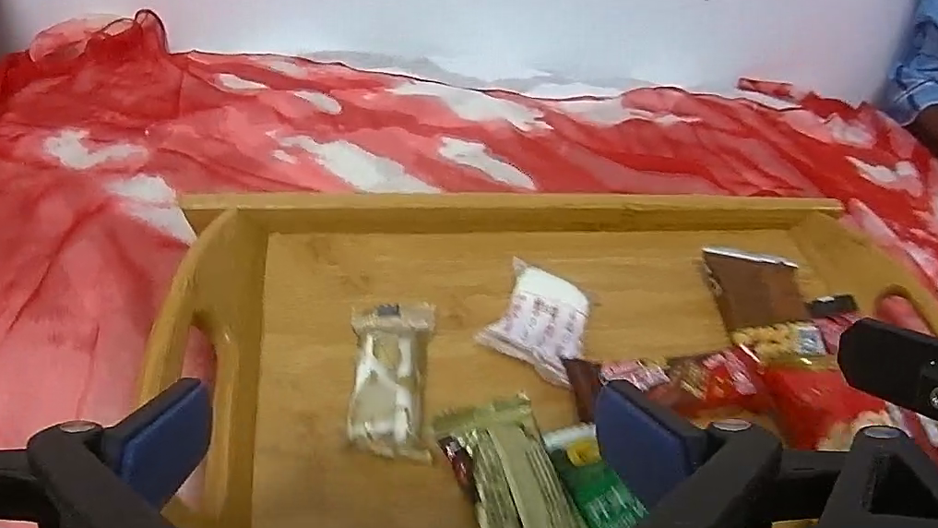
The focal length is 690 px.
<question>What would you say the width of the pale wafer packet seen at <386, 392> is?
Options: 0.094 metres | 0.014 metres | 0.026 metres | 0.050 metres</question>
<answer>0.026 metres</answer>
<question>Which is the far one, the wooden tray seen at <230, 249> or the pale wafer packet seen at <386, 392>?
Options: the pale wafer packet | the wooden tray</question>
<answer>the wooden tray</answer>
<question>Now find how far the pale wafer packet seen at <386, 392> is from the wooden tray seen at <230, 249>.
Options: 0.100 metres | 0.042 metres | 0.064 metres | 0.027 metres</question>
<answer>0.100 metres</answer>
